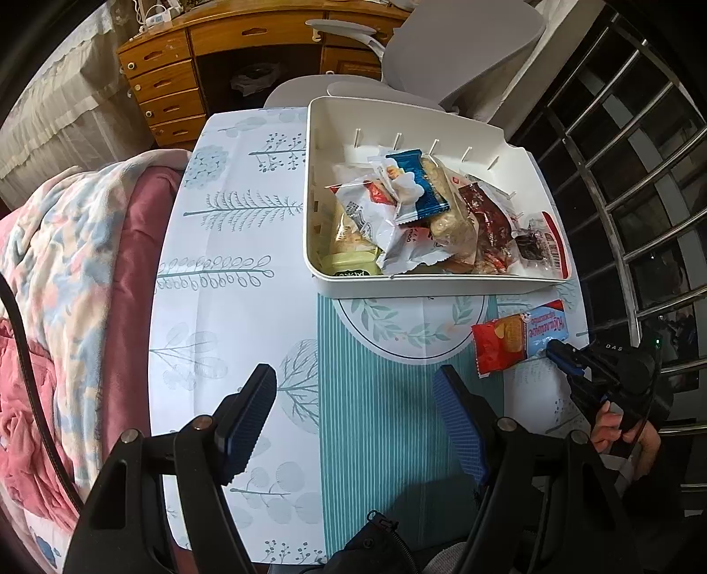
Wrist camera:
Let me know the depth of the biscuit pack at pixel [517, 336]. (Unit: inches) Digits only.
10.8
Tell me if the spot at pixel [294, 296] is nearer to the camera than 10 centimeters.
no
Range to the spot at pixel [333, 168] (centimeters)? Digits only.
29.0
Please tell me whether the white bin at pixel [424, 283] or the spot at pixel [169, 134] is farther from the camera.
spot at pixel [169, 134]
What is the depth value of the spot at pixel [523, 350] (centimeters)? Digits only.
27.3
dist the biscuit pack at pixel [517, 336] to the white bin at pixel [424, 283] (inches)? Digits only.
5.6
